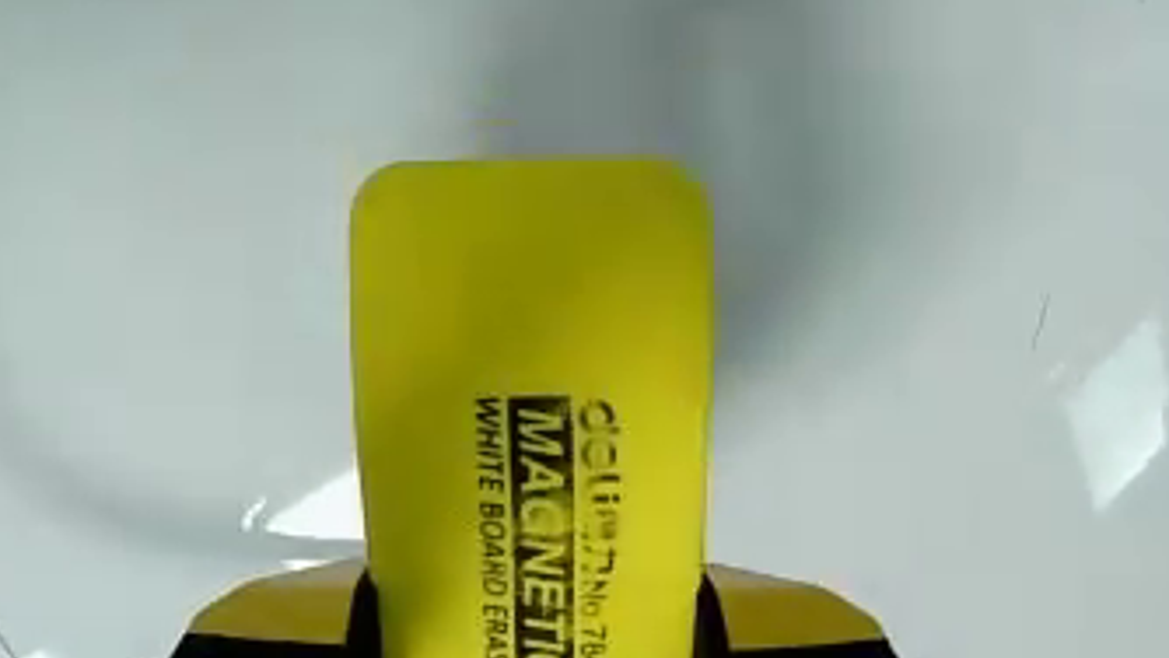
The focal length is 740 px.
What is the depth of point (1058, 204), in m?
0.173
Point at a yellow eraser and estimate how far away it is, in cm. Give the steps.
Location: (530, 292)
Edge pixels: (365, 498), (701, 498)
Apparent size = 701 - 365 = 336 px
Real size ~ 4.3 cm
Distance = focal length * real size / apparent size = 740 * 4.3 / 336 = 9.5 cm
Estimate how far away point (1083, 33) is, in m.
0.171
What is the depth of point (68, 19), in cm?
16.4
